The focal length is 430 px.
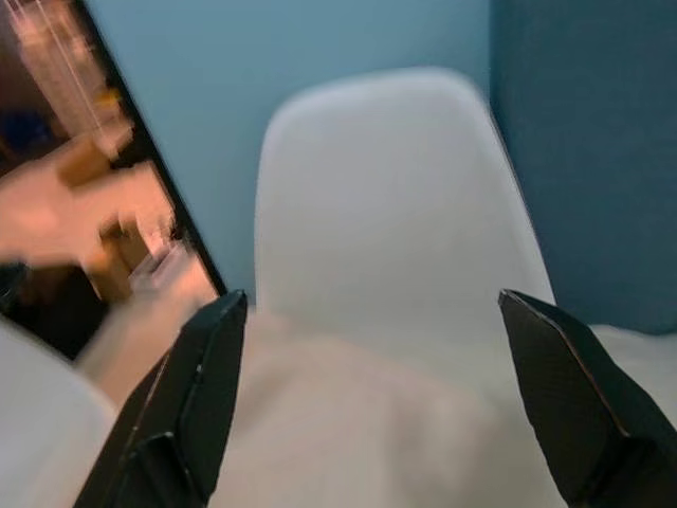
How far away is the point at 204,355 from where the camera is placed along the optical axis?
0.262 feet

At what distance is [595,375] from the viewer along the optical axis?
7.5cm

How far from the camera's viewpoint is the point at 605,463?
0.07 m

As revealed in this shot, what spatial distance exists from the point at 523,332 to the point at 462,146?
0.39 metres

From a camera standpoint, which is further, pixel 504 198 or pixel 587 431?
pixel 504 198

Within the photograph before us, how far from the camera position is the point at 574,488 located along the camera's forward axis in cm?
7.8

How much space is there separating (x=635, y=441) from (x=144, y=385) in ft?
0.26

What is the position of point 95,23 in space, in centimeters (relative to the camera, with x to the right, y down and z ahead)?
(-28.7, -26.5, 50.3)

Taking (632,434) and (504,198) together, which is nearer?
(632,434)

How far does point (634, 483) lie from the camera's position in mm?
68

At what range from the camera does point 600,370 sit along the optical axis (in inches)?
2.97

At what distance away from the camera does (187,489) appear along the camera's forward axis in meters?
0.07

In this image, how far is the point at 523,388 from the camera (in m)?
0.10

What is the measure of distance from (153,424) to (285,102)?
0.52m

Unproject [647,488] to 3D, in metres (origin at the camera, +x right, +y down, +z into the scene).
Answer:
(0.048, 0.037, 0.067)

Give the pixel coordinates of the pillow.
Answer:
[349, 423]

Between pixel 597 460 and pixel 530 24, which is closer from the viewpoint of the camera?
pixel 597 460
